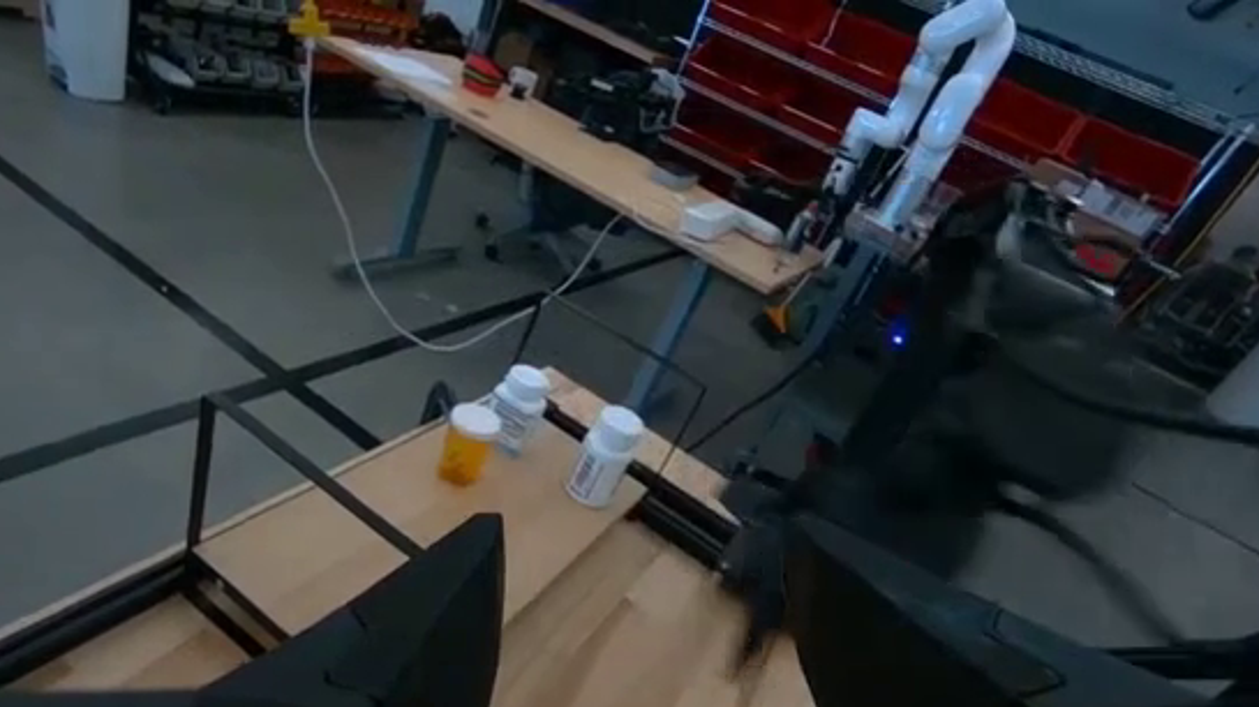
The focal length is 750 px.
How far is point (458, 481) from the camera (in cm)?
69.0
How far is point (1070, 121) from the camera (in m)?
4.167
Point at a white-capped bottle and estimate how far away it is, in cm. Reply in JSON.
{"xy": [611, 442], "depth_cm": 70.4}
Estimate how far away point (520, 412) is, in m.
0.732
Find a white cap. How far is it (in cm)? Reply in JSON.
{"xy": [472, 417], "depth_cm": 67.2}
